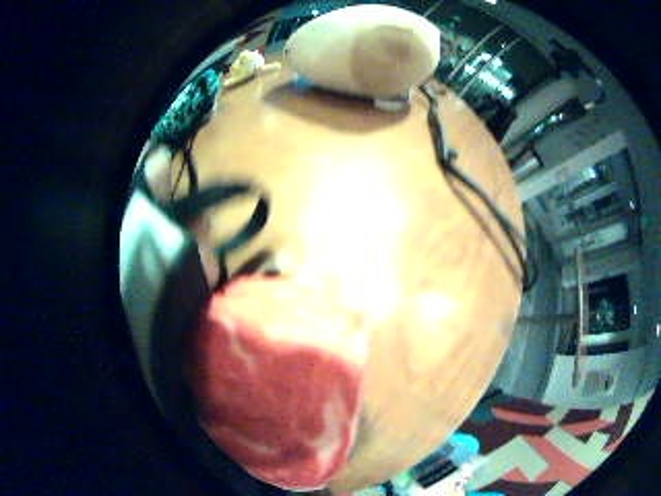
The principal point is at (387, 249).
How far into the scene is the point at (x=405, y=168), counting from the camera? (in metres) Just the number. 0.104
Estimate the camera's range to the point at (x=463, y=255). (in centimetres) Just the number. 10.0
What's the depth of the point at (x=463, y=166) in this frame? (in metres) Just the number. 0.132
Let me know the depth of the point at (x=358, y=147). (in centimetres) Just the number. 9.5
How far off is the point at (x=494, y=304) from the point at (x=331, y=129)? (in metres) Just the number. 0.167
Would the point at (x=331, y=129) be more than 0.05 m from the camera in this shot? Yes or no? yes
